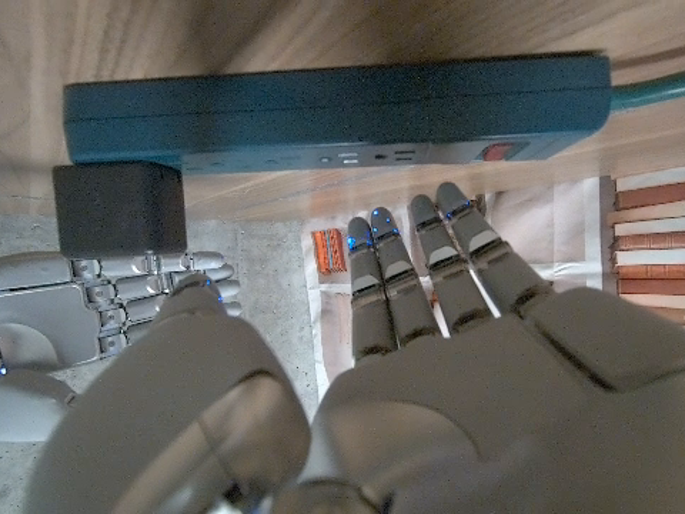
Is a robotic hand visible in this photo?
Yes, it is.
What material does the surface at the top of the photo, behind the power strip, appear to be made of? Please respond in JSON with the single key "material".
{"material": "wood"}
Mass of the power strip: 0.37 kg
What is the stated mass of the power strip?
0.37 kg
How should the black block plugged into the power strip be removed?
Grip its body and pull straight out.
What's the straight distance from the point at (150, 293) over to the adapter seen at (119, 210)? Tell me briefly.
About 0.142 m, straight-line.
